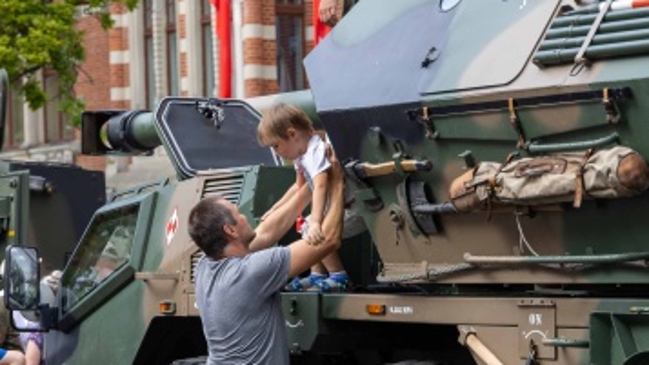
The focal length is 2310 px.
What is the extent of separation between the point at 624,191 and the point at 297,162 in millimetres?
2087

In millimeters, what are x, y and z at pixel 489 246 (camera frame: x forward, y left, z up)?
(8882, -633, -244)

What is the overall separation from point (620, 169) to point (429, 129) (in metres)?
1.17

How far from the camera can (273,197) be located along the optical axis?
1052cm

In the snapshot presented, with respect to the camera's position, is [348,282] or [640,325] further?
[348,282]

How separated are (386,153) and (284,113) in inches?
23.3

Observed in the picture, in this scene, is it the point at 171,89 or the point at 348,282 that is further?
the point at 171,89

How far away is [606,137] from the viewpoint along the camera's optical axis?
8.21m

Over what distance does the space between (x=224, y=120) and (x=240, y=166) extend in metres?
0.37

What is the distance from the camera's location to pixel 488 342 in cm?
865

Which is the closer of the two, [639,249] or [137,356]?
[639,249]

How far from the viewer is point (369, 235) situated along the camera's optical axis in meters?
10.1

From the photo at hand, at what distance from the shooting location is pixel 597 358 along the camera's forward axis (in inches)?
320

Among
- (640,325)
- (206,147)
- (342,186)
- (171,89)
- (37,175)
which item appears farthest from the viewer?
(171,89)

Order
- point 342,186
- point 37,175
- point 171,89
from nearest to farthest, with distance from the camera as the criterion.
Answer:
point 342,186
point 37,175
point 171,89

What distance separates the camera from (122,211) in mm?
11551

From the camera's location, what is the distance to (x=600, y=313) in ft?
26.7

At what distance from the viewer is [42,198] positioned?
56.1 ft

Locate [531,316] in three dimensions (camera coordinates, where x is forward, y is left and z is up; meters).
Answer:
(8.50, -0.76, -0.49)

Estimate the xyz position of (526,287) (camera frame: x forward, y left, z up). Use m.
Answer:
(8.87, -0.77, -0.40)

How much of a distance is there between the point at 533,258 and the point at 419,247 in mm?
824

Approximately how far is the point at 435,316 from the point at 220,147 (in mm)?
2969

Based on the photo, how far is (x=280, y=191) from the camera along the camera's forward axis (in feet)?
34.5
